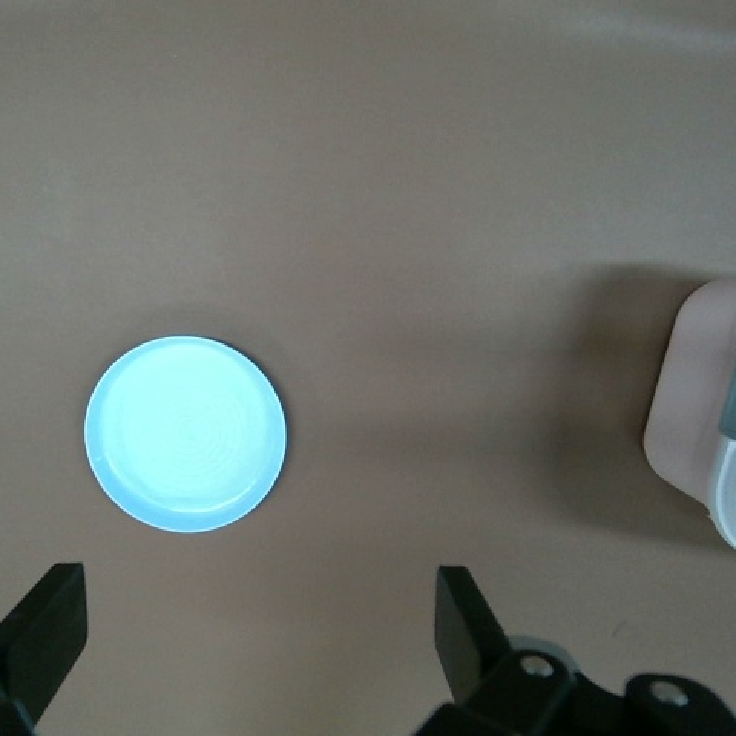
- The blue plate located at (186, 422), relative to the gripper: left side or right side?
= left
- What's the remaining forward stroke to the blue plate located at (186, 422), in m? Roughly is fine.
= 0.39
